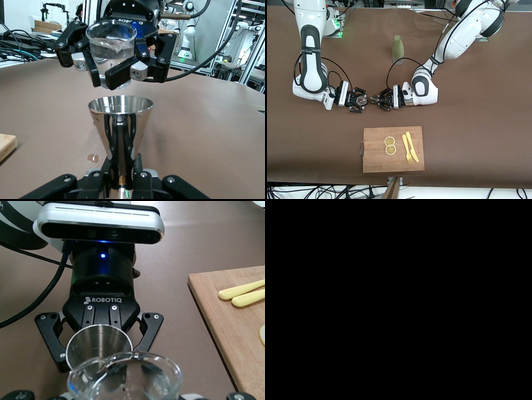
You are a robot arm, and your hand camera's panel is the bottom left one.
<question>hey which is further back, point x=199, y=318 or point x=93, y=256
Tell me briefly.</question>
<answer>I'd go with point x=199, y=318.</answer>
<question>Measure how far point x=254, y=369 and point x=105, y=213 are from each other. A rough figure will do. Tell me briefly.</question>
<answer>I'd say 10 inches.</answer>
<question>At what distance from the camera does point x=105, y=213 appear? A rough figure will do. Tell me briefly.</question>
<answer>It's about 9 inches away.</answer>
<question>What's the depth of point x=4, y=399 in this frame? A rough figure will do. Tell me briefly.</question>
<answer>4 inches or so.</answer>
<question>Looking at this photo, what's the depth of point x=254, y=369? A rough figure will do. Tell me briefly.</question>
<answer>Estimated at 11 inches.</answer>
<question>Which one is less deep in the scene, point x=252, y=318 or point x=206, y=249? Tell me briefly.</question>
<answer>Point x=252, y=318, by the look of it.</answer>
<question>Work out how far point x=199, y=318 is from point x=252, y=318. A rough figure will do. Tell me briefly.</question>
<answer>Straight line: 3 inches.</answer>
